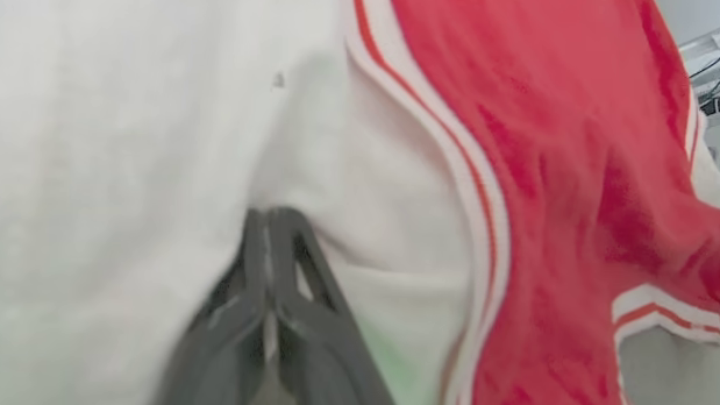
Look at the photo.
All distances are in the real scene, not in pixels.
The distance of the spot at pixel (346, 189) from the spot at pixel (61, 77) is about 6 cm.
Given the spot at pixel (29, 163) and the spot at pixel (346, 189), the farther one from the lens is the spot at pixel (346, 189).
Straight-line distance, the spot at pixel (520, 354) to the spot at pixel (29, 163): 12 cm.
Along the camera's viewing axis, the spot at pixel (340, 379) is 7 cm out.
